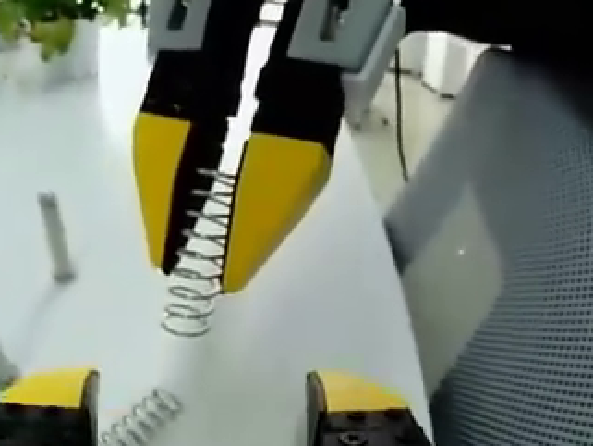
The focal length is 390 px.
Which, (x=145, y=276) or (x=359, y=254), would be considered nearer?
(x=145, y=276)

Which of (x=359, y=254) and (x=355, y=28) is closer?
(x=355, y=28)

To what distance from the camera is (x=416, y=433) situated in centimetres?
8.2

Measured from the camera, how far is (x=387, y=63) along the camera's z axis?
0.106 meters

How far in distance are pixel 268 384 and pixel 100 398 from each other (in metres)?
0.079

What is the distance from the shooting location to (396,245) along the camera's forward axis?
0.314 m

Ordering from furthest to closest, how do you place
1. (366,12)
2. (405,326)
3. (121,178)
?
(121,178), (405,326), (366,12)

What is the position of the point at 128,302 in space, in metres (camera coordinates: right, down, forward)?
(-0.094, 0.047, 0.205)

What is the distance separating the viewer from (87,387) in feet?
0.291

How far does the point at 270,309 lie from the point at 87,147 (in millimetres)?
304

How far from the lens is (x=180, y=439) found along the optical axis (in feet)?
0.470

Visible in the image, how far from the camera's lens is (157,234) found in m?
0.112

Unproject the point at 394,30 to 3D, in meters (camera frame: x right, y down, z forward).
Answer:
(0.031, -0.054, 0.101)

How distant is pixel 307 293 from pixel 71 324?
0.139m

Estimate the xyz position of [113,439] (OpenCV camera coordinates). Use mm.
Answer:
(-71, 95, 134)

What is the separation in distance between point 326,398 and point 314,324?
0.383 feet

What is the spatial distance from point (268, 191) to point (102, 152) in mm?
343

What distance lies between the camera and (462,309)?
0.229 metres

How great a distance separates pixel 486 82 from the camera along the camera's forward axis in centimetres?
24.5

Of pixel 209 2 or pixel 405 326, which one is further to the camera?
pixel 405 326

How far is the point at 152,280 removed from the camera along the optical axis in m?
0.225

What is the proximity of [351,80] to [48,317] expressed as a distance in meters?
0.195

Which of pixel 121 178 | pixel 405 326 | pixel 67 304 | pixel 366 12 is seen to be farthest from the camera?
pixel 121 178
